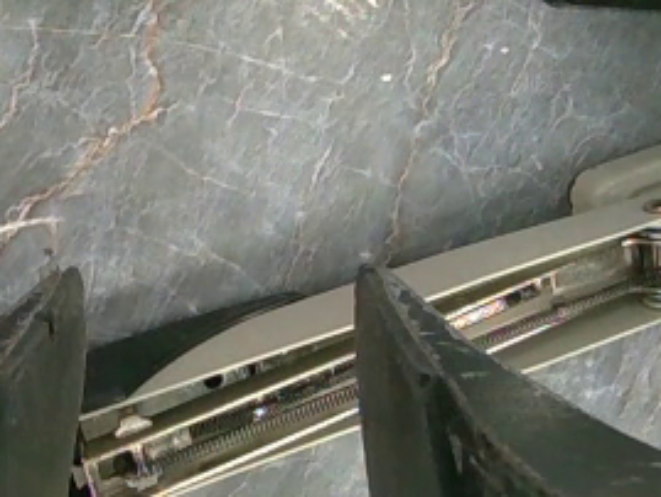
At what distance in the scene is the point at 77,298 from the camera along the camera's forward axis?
13.9cm

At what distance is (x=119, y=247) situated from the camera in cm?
19.5

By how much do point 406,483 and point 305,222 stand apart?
106mm

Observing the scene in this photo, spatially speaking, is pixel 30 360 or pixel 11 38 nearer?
pixel 30 360

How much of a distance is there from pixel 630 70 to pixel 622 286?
5.2cm

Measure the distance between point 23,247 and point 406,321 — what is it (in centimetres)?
9.7

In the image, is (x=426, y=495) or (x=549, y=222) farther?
(x=549, y=222)

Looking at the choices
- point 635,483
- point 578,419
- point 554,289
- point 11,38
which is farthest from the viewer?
point 554,289

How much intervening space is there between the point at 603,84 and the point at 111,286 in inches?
4.83

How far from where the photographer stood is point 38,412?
112 mm

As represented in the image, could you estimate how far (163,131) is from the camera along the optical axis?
0.192m

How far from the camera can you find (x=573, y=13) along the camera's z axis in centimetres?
22.2

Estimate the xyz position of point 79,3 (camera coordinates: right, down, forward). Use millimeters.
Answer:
(-48, -47, 178)

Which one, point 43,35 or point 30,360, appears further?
point 43,35

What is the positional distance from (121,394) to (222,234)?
41 mm

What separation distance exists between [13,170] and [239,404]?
0.206 feet

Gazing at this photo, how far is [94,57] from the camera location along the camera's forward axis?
0.182 metres

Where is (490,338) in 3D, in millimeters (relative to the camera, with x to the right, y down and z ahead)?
(34, 19, 212)

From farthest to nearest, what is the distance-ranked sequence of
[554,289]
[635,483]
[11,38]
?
1. [554,289]
2. [11,38]
3. [635,483]

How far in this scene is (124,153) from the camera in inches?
7.47

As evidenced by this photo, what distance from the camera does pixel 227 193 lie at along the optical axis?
201 millimetres

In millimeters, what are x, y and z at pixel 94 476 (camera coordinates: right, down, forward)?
(-43, 41, 174)

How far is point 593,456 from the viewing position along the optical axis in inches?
3.24
